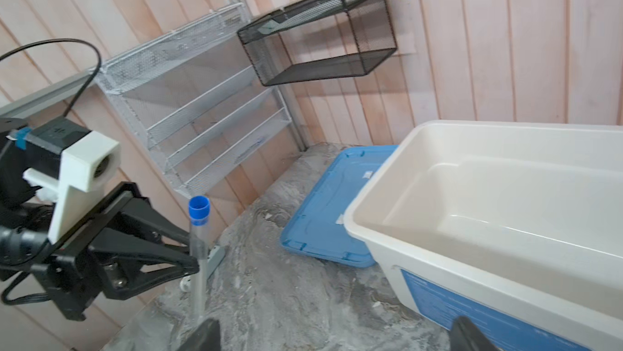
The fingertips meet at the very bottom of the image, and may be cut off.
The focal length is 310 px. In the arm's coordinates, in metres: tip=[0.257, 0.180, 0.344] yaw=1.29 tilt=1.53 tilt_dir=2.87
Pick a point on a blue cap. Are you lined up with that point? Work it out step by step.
Blue cap: at (198, 207)
Spot straight below the gripper: below the image
Offset right in the image ≈ -0.118 m
Offset up in the image ≈ 0.138 m
Image right, in the arm's axes = (cos(yaw), sin(yaw)) = (cos(1.29), sin(1.29)) = (0.277, 0.961)
Image up, in the arm's axes = (-sin(yaw), cos(yaw)) = (-0.961, 0.277)
Move = offset right × image right + offset up × image up = -0.118 × (0.277, 0.961) + 0.138 × (-0.961, 0.277) = (-0.165, -0.075) m
New position = tip + move = (0.257, 0.180) + (-0.165, -0.075) = (0.092, 0.105) m
Length of the move = √((-0.165)² + (-0.075)²) = 0.181 m
Lined up (within 0.02 m)? 0.181 ≥ 0.02, so no
